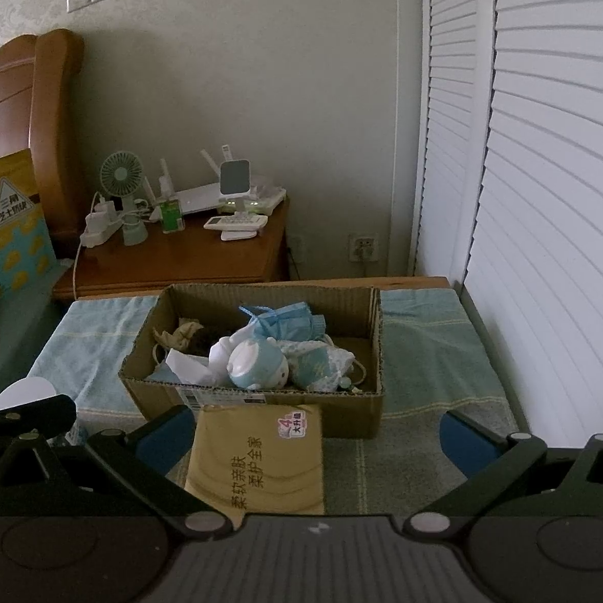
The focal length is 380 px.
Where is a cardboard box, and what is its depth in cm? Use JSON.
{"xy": [153, 382], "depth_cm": 29.3}
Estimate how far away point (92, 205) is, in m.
0.788
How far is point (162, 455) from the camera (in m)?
0.101
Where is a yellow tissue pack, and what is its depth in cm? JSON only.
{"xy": [255, 464], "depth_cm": 24.1}
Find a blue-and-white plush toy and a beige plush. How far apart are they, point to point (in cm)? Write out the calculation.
Blue-and-white plush toy: at (255, 364), depth ≈ 28.6 cm
Beige plush: at (181, 336), depth ≈ 38.6 cm
Offset in the image plane ≈ 9.9 cm
Depth offset = 38.6 - 28.6 = 10.0 cm
Straight-line distance = sqrt(offset in the image plane^2 + depth offset^2) = sqrt(9.9^2 + 10.0^2) = 14.1 cm
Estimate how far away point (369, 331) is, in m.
0.402
